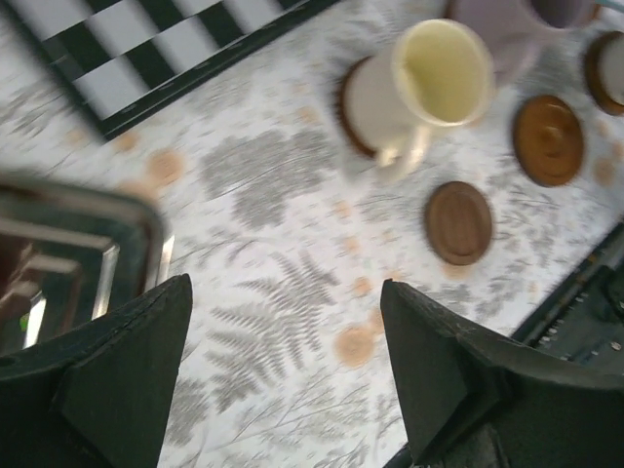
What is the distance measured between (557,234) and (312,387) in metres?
0.35

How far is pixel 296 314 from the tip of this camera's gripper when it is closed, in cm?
24.3

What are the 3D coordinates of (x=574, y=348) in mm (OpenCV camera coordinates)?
(312, 136, 507)

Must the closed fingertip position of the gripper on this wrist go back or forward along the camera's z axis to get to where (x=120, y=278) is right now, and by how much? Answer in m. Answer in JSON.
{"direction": "forward", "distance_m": 0.181}

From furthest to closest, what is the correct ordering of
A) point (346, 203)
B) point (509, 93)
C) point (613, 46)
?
point (613, 46)
point (509, 93)
point (346, 203)

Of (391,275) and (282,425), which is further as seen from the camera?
(391,275)

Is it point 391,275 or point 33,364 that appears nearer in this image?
point 33,364

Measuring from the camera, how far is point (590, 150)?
54.5 cm

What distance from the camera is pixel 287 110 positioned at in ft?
1.30

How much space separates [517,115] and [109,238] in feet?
1.51

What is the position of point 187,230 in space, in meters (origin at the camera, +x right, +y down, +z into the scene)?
(-0.107, -0.003, 0.355)

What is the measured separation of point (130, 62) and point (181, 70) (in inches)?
1.59

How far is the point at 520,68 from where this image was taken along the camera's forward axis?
16.02 inches

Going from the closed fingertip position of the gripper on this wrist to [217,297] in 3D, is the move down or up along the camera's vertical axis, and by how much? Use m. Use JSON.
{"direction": "down", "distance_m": 0.035}

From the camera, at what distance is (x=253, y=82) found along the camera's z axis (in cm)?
38.6

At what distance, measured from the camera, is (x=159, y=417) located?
0.367ft

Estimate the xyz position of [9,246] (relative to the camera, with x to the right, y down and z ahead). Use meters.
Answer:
(-0.229, 0.009, 0.303)

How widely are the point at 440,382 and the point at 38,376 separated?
7.8cm

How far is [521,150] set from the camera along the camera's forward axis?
1.599 ft

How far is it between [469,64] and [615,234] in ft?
1.12

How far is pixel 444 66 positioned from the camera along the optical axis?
0.39 m

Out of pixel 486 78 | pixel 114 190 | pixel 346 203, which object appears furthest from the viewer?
pixel 346 203

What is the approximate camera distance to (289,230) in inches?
15.30

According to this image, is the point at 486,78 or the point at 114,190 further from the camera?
the point at 486,78

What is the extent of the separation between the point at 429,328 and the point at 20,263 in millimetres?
322

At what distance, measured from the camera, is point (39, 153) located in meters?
0.32

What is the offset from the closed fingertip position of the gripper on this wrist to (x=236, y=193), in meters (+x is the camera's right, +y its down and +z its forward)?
(-0.059, -0.056, 0.224)
